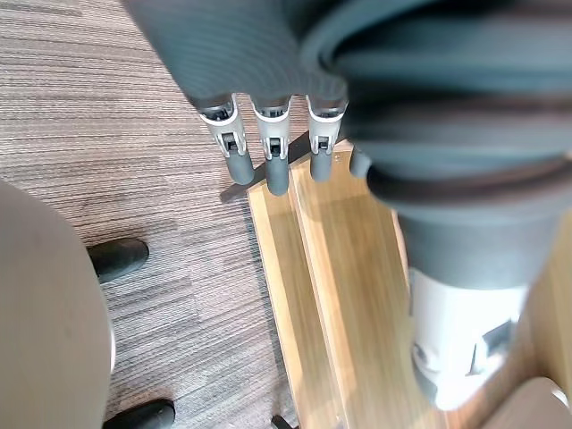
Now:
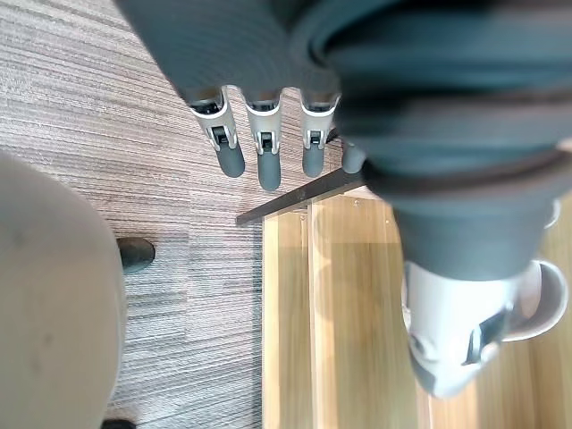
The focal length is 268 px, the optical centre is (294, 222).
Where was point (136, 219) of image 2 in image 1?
[118, 217]
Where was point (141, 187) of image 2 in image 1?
[113, 183]
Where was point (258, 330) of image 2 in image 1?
[266, 296]
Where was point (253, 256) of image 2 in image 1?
[246, 230]
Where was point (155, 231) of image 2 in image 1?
[141, 225]
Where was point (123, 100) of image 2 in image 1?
[67, 93]
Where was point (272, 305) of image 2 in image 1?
[274, 270]
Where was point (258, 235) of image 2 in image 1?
[247, 208]
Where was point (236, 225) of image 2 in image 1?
[222, 202]
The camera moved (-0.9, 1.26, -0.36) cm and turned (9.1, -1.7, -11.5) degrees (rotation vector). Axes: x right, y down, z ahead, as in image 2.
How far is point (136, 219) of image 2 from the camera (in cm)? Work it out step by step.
Same point in image 1: (118, 217)
Lens distortion: small
Corrected for the turn = (118, 217) rotated by (-9.1, 1.7, 11.5) degrees = (129, 225)
Parallax in x = 129 - 136 = -7 px, too small to triangulate
Depth ≈ 49.1 cm
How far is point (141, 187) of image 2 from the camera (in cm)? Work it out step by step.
Same point in image 1: (113, 183)
Lens distortion: small
Corrected for the turn = (113, 183) rotated by (-9.1, 1.7, 11.5) degrees = (135, 193)
Parallax in x = 135 - 141 = -6 px, too small to triangulate
Depth ≈ 50.1 cm
